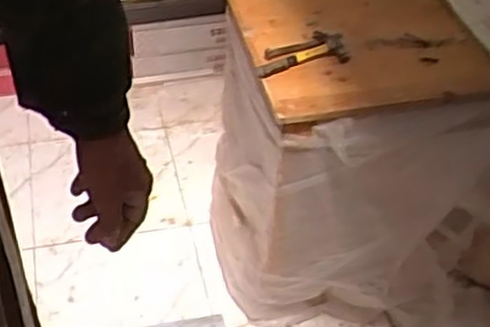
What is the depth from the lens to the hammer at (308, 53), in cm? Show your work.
Edges: (256, 71), (348, 53)
Physical size across the line of sight ~ 22.0 cm
Size in pixels = sqrt((348 - 256)**2 + (71 - 53)**2) = 94 px
Focal length ~ 710 px
Distance from the camera = focal length * physical size / size in pixels = 710 * 22.0 / 94 = 166.2 cm
